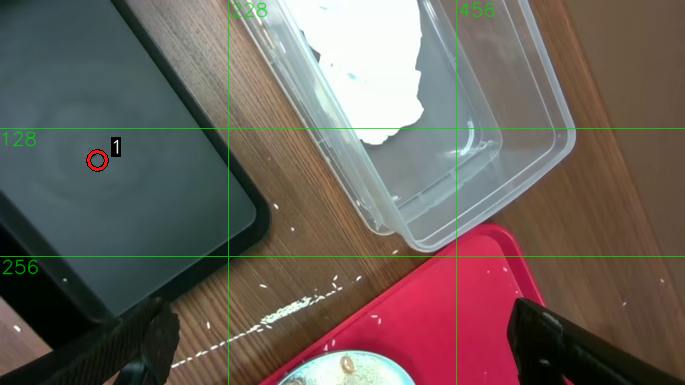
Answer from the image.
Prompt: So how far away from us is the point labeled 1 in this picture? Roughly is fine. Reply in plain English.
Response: The camera sees the point labeled 1 at a depth of 29 cm.

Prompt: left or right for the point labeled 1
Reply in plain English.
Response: In the photo, the point labeled 1 is found to the left of the gripper.

